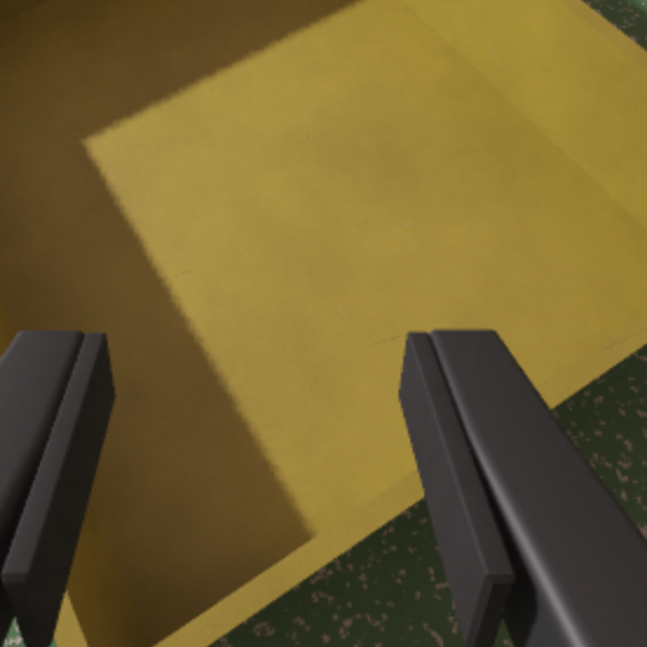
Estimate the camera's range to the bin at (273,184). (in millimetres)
It's about 262 millimetres away.
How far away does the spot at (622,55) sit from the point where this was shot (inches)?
I'd estimate 8.6 inches.
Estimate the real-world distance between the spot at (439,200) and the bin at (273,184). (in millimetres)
Just about 67 millimetres.
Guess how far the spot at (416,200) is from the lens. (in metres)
It's roughly 0.261 metres from the lens.
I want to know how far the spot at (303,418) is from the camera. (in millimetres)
231 millimetres.
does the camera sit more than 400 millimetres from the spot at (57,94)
nope
